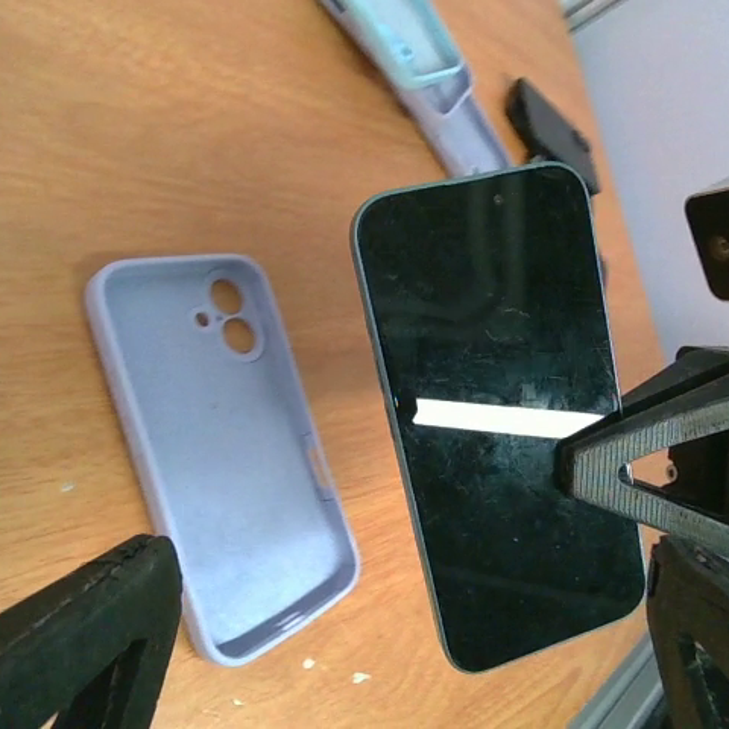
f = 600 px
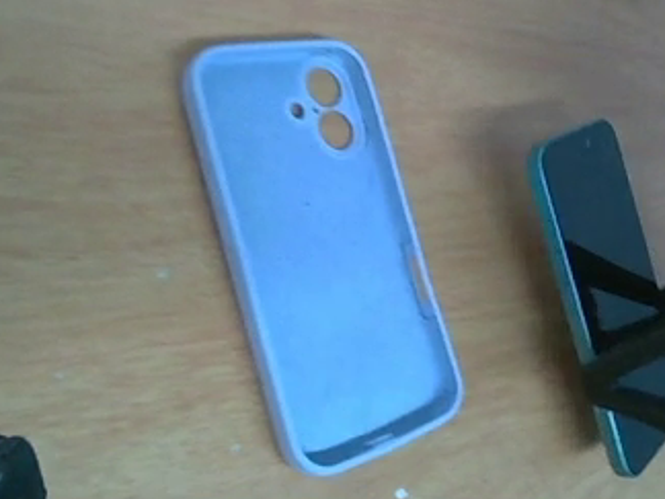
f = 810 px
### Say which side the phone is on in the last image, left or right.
right

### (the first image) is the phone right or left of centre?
right

